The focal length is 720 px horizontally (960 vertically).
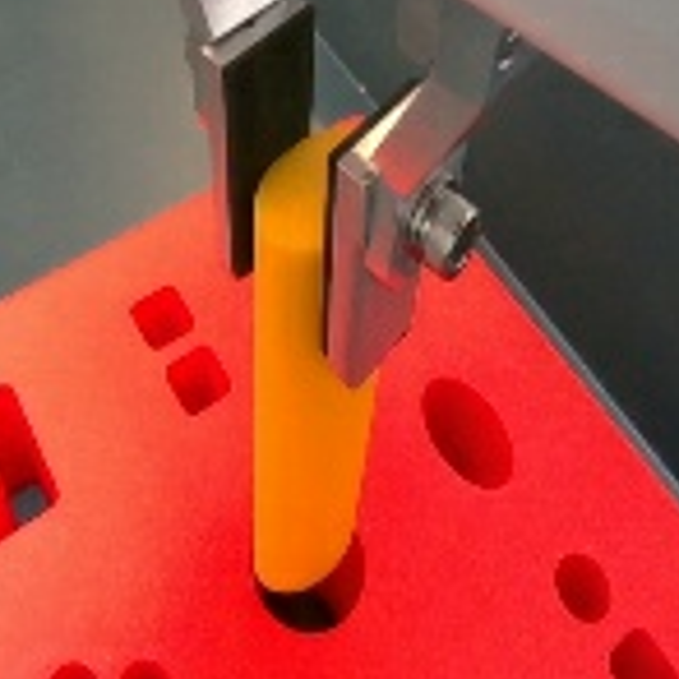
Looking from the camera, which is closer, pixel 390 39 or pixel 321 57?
pixel 390 39

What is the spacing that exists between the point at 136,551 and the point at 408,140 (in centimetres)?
14.4

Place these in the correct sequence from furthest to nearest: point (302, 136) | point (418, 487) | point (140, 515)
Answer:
point (418, 487)
point (140, 515)
point (302, 136)

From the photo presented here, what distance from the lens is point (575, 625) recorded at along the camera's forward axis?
8.82 inches

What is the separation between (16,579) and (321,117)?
25.7 centimetres

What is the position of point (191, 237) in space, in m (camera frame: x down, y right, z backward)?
(-0.029, -0.057, -0.277)

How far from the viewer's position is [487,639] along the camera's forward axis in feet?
0.71

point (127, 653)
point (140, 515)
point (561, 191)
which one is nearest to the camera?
point (127, 653)

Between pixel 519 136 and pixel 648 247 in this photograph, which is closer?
pixel 648 247

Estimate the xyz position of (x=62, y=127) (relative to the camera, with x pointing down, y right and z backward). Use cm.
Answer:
(-8.3, -14.4, -37.0)

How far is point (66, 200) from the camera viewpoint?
346 mm

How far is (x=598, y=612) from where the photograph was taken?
0.23 metres

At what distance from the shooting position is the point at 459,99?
10.6 cm

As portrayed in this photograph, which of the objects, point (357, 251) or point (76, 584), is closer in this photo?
point (357, 251)

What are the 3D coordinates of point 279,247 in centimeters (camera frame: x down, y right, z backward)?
(-1.3, -1.2, -13.9)

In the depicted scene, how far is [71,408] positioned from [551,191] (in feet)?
0.73

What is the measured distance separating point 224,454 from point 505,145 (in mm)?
193

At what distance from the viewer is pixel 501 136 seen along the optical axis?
354 millimetres

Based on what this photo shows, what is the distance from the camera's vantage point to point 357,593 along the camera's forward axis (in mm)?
228

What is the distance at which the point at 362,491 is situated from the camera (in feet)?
0.77

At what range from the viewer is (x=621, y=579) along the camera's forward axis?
9.24 inches

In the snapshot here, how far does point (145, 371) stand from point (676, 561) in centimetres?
18.3
